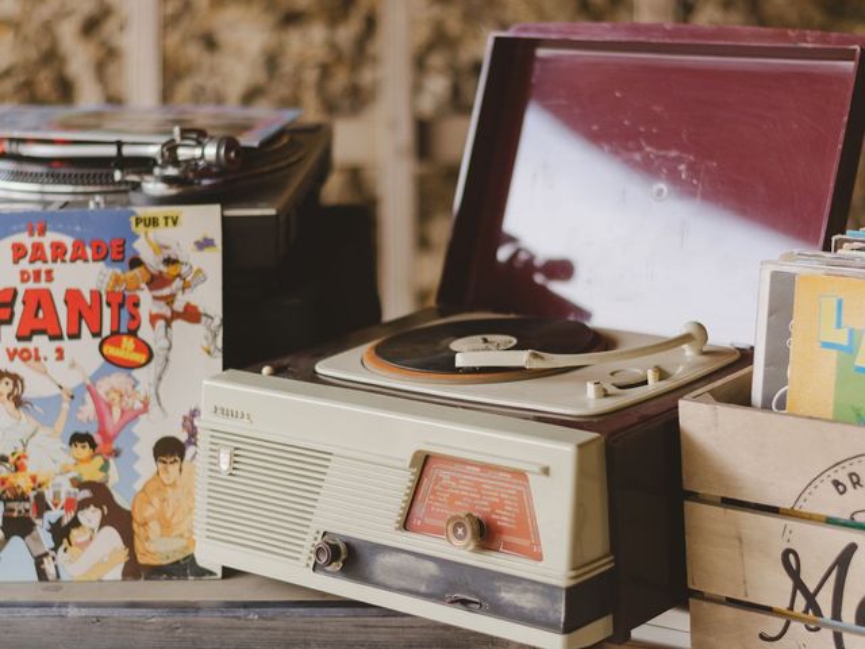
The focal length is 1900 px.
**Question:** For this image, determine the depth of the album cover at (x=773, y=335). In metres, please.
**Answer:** Roughly 1.399 metres from the viewpoint.

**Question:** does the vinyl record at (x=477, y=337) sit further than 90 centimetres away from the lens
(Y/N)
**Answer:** Y

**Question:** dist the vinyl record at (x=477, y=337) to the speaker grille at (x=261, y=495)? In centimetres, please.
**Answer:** Approximately 22.6 centimetres.

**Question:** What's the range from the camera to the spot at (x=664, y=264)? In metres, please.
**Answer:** About 1.674 metres.

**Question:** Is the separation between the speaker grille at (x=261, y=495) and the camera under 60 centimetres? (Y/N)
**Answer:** N

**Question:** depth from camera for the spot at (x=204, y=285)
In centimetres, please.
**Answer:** I'd estimate 155.3 centimetres.

